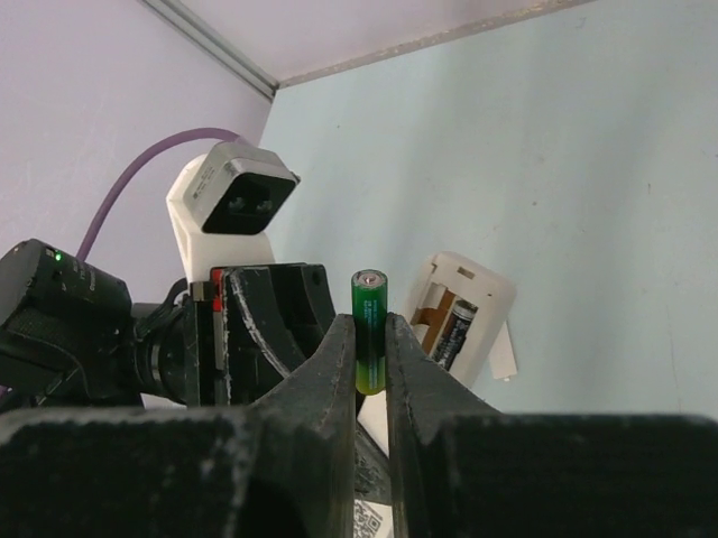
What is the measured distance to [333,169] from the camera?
71.3 cm

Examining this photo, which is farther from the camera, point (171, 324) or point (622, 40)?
point (622, 40)

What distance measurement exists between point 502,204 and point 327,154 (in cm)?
31.8

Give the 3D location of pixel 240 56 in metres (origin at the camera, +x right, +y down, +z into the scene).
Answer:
(-0.213, -0.383, 0.875)

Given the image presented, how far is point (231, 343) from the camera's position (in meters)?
0.223

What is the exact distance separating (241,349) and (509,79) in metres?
0.489

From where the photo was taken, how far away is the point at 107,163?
2.413 ft

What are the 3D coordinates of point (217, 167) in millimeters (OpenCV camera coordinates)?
(-66, -47, 225)

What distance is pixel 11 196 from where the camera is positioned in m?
0.646

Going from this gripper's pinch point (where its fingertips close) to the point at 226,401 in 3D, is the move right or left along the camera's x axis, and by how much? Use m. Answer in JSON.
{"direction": "left", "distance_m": 0.065}

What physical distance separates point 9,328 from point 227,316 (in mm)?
110

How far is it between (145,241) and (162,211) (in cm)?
5.8

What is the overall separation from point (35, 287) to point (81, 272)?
3.0cm

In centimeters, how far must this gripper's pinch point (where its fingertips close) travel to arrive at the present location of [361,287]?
2.1

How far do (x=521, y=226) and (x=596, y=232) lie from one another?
0.074m

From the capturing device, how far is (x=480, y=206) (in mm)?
531

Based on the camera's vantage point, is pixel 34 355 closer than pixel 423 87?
Yes

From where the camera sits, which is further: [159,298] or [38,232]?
[159,298]

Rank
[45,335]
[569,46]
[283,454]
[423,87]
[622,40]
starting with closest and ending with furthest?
[283,454]
[45,335]
[622,40]
[569,46]
[423,87]

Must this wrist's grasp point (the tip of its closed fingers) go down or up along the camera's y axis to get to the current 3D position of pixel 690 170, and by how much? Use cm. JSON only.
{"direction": "up", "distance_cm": 10.3}

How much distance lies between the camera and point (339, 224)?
0.665 m

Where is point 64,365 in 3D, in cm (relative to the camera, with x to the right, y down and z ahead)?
(-15.8, 5.2, 26.2)

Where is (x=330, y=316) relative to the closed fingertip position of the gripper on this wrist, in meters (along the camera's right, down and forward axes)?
(-0.019, 0.008, 0.108)

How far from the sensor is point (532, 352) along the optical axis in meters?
0.441

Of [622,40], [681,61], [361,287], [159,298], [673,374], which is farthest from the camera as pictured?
[159,298]

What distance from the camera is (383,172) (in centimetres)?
64.5

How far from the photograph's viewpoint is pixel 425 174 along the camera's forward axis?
1.962 feet
